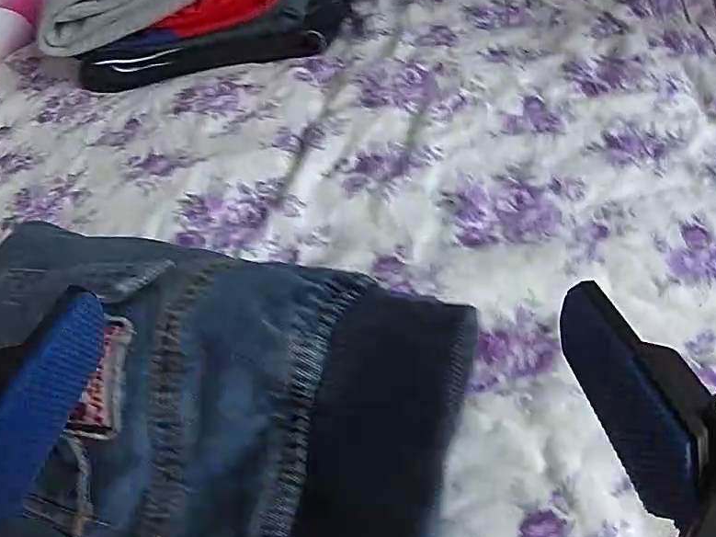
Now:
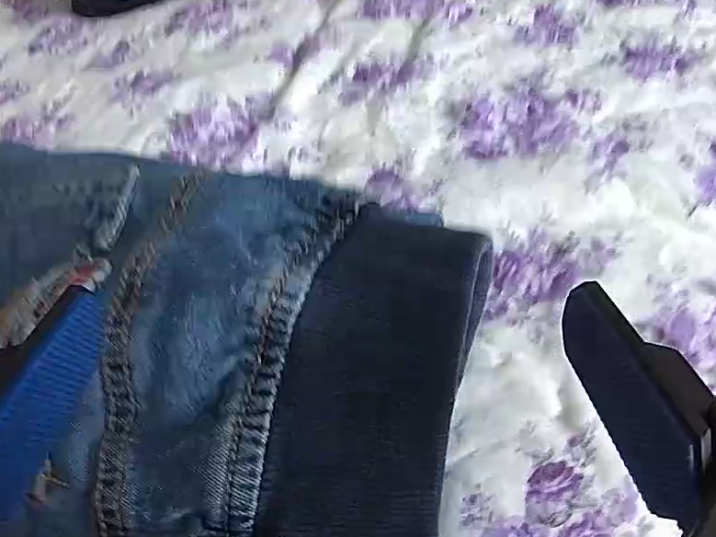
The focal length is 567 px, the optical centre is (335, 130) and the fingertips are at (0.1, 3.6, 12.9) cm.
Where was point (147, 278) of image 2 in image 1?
[185, 349]
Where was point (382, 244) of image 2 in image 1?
[388, 311]
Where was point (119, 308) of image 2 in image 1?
[161, 375]
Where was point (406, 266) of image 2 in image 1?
[410, 329]
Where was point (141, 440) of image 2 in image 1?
[187, 485]
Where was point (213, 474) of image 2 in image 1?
[248, 508]
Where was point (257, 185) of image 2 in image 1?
[273, 268]
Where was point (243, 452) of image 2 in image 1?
[275, 489]
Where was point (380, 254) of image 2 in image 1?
[386, 319]
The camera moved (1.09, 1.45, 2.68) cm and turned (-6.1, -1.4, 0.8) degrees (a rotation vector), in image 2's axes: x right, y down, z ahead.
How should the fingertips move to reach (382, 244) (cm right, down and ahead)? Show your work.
Match in image 1: (388, 311)
Lens distortion: too large to triangulate
Estimated depth: about 14.6 cm
Right of the camera = (x - centre x) * depth / focal length = (382 - 335) * 14.6 / 567 = 1.2 cm
Down from the camera = (y - centre y) * depth / focal length = (244 - 130) * 14.6 / 567 = 2.9 cm
Offset = (right, down, depth) - fingertips = (1.2, 2.9, 14.6) - (0.1, 3.6, 12.9) = (1.1, -0.7, 1.7) cm
Between the fingers? no
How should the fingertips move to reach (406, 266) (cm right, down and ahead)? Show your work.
Match in image 1: (410, 329)
Lens distortion: too large to triangulate
Estimated depth: about 13.8 cm
Right of the camera = (x - centre x) * depth / focal length = (406 - 335) * 13.8 / 567 = 1.7 cm
Down from the camera = (y - centre y) * depth / focal length = (266 - 130) * 13.8 / 567 = 3.3 cm
Offset = (right, down, depth) - fingertips = (1.7, 3.3, 13.8) - (0.1, 3.6, 12.9) = (1.6, -0.3, 0.9) cm
Between the fingers? maybe
